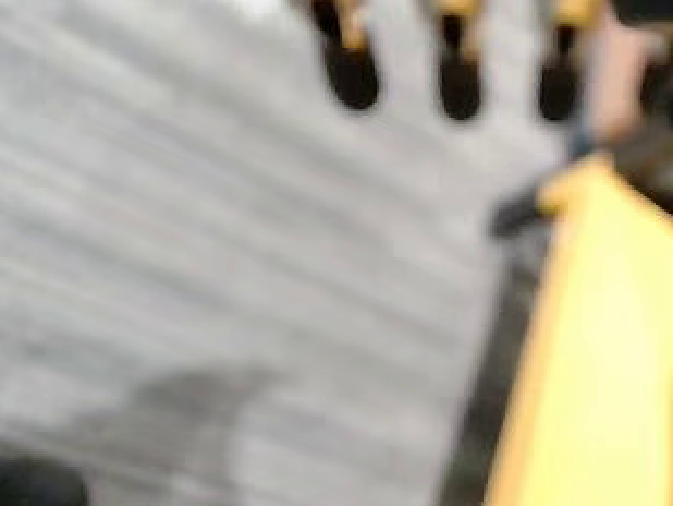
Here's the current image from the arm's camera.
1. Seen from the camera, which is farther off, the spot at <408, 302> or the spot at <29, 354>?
The spot at <408, 302>
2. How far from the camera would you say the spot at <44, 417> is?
22.9 in
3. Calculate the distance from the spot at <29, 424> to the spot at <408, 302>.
13.9 in
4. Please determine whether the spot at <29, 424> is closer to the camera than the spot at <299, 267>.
Yes
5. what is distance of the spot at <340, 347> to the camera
27.1 in
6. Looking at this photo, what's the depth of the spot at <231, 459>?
24.5 in
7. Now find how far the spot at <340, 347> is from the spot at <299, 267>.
3.6 in
